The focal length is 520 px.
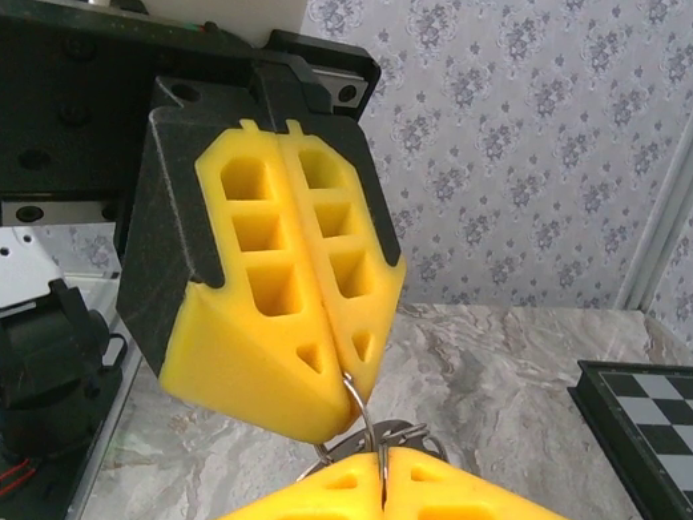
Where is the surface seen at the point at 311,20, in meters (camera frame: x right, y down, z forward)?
(-0.039, -0.278, 0.616)

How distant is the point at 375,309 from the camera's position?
0.112 meters

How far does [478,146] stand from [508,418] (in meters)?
0.363

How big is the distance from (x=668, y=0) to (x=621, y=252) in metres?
0.356

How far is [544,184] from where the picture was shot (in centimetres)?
74.0

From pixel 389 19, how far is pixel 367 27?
2.7 centimetres

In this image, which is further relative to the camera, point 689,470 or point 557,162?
point 557,162

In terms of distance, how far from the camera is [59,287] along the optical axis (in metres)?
0.397

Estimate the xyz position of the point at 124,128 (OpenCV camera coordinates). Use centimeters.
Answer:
(-5.1, -3.0, 12.3)

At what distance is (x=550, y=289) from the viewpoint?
82.3 cm

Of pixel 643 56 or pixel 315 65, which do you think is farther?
pixel 643 56

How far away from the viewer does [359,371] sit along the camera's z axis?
10.3 cm

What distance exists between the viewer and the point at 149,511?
40.7cm

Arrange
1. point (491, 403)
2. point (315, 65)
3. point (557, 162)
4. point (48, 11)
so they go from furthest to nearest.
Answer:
point (557, 162) > point (491, 403) > point (315, 65) > point (48, 11)

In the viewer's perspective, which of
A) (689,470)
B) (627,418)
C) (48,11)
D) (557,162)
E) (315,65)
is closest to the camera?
(48,11)

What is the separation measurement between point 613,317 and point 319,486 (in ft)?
2.619

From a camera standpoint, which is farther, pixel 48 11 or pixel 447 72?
pixel 447 72

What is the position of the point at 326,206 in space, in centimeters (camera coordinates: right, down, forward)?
(-0.4, -1.2, 11.6)

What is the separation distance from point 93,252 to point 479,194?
1.753 ft

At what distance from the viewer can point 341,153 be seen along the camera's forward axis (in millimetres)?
125

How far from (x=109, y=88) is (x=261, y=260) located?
0.170ft

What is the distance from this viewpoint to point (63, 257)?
2.332 ft

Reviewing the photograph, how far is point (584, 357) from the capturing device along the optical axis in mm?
656
